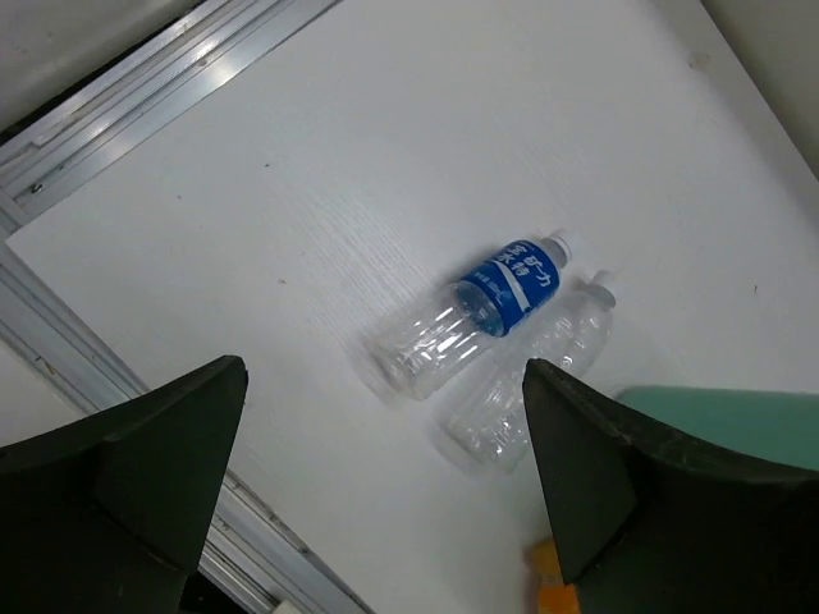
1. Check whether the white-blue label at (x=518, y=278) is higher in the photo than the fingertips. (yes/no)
Yes
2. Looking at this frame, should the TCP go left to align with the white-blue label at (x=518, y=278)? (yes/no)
No
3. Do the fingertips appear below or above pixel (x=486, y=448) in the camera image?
Above
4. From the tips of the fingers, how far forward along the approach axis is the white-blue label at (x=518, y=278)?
8.0 in
